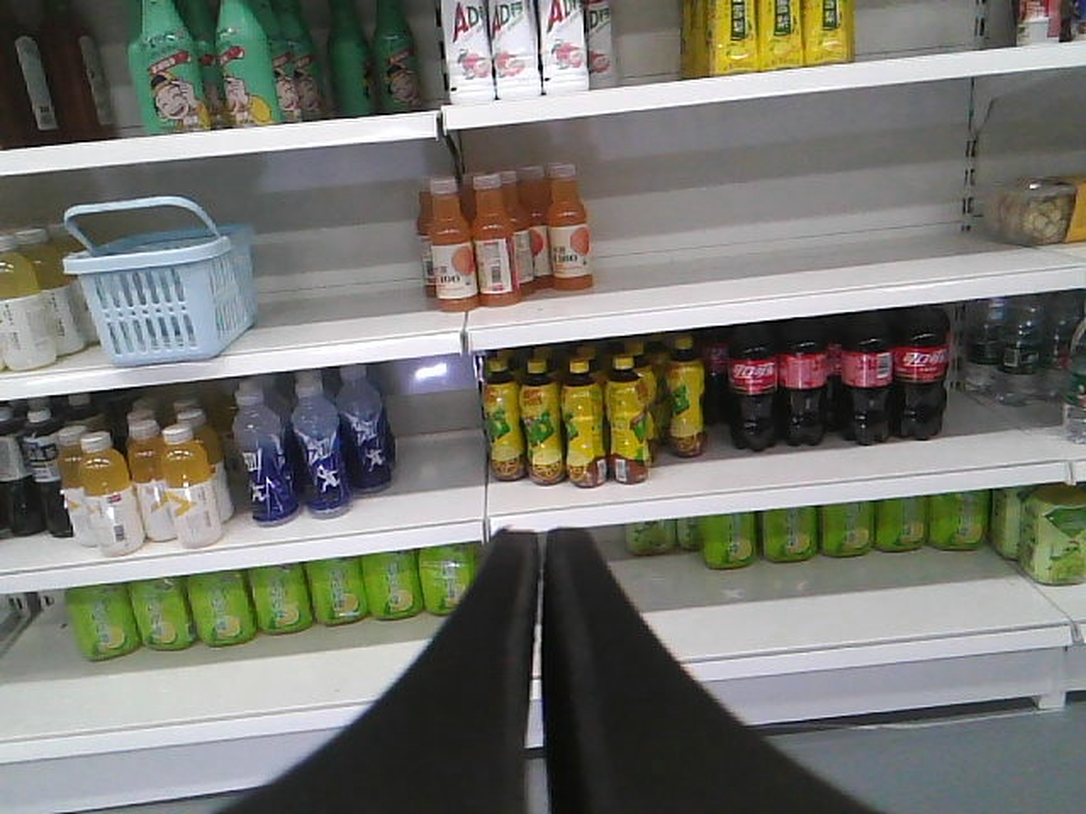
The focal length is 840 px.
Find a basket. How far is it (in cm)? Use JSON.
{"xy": [160, 290], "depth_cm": 110.3}
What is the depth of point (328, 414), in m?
1.30
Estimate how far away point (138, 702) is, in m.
1.33
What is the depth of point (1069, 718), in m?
1.34
